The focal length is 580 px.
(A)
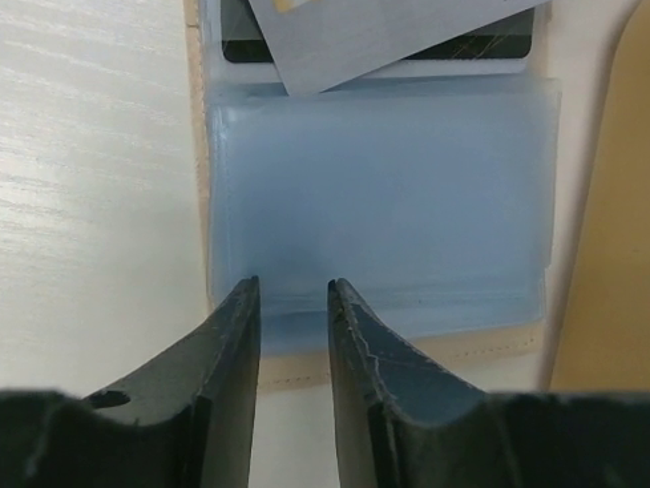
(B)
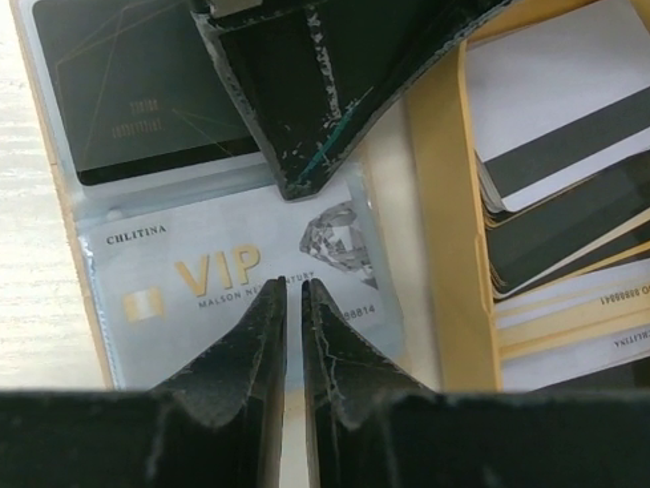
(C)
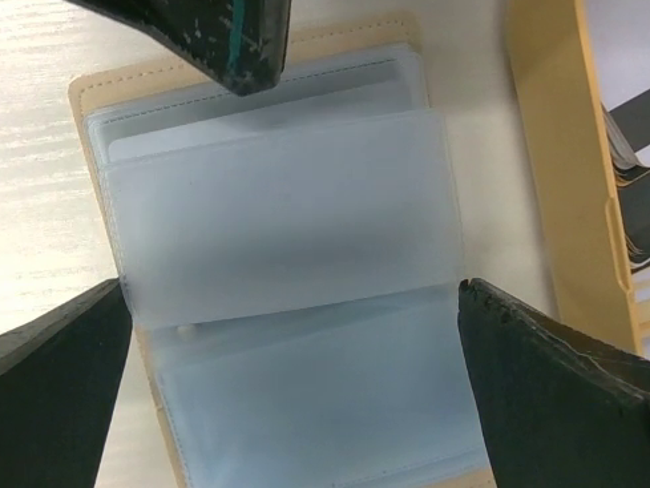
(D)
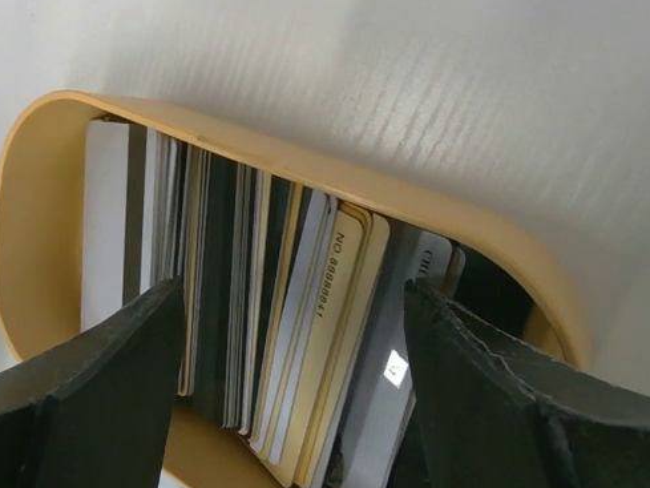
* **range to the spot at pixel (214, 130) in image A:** 14.1 cm
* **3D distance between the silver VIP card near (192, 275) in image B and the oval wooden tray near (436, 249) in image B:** 8.4 cm
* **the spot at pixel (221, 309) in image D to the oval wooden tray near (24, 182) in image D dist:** 8.8 cm
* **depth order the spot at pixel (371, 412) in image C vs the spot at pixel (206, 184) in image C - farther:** the spot at pixel (371, 412) in image C
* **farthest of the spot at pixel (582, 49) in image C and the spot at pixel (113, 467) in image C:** the spot at pixel (113, 467) in image C
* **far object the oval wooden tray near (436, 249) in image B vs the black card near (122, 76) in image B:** the oval wooden tray
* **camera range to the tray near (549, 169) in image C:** 17.0 cm
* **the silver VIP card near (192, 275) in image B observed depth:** 18.2 cm
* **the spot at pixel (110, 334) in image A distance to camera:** 15.2 cm
